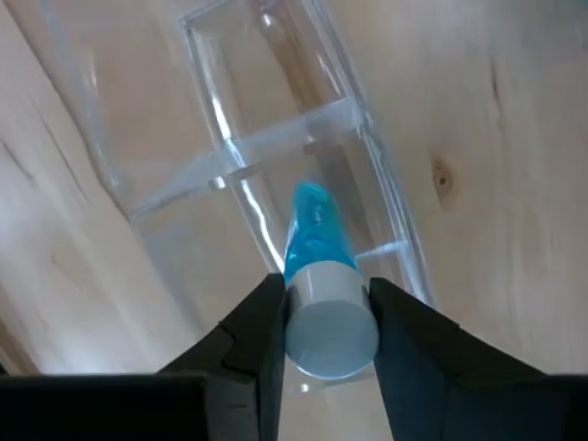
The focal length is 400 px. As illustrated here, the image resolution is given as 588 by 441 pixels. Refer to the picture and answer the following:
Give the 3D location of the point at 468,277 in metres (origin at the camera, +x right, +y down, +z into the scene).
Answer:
(0.080, 0.026, 0.181)

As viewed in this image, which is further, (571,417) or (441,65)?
(441,65)

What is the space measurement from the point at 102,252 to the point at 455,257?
0.564 feet

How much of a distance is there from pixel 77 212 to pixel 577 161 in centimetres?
22.4

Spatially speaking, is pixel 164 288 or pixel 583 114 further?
pixel 164 288

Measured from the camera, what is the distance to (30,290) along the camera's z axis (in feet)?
0.707

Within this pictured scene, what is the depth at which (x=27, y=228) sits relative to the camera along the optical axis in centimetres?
20.1

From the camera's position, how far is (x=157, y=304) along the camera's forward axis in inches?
8.21

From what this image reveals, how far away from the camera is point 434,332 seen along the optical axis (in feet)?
0.238

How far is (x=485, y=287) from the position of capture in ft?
0.597

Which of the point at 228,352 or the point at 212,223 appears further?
the point at 212,223

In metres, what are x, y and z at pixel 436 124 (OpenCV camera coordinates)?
(0.057, -0.039, 0.160)

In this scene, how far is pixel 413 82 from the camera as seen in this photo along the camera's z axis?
0.155 meters

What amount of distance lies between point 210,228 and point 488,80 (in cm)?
13.3

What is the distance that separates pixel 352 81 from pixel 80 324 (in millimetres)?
193

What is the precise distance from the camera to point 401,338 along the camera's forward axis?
0.077 metres

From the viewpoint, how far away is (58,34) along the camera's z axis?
164 mm

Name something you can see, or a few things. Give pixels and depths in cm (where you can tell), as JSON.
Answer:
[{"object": "small blue bottle", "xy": [311, 233], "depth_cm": 11.9}, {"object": "clear plastic holder", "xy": [251, 112]}]
